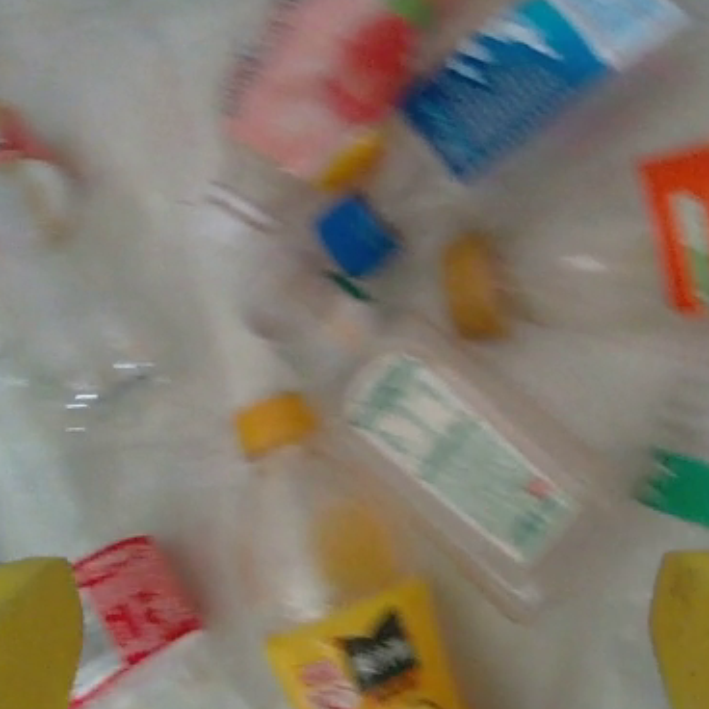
Does a 0.07 m forward stroke of the gripper carry the fingertips past the red label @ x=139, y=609?
(A) Yes
(B) No
-> B
Which vertical direction in the frame moves the gripper away from the red label?
(A) down
(B) up
-> B
Which way do we move the red label to line it up with the gripper, right or left in the photo?
(A) right
(B) left
-> A
